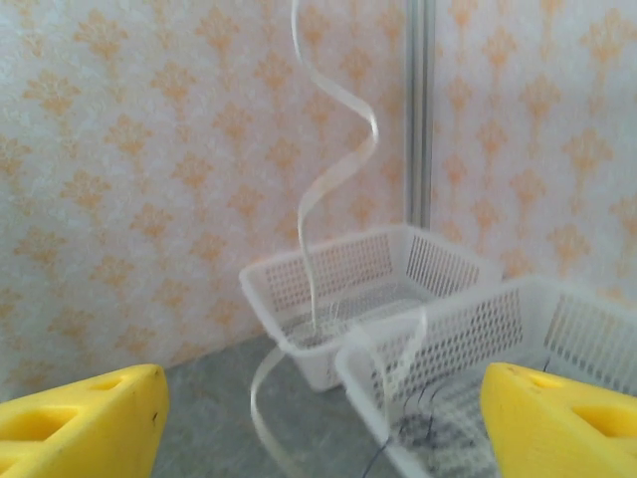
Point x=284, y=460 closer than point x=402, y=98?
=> yes
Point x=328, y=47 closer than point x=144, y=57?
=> no
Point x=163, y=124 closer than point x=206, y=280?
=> yes
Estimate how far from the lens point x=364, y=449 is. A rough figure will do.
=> 0.44 meters
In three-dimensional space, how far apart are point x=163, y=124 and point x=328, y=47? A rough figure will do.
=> 0.28 meters
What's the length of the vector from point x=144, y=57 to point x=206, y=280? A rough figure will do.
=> 0.34 meters
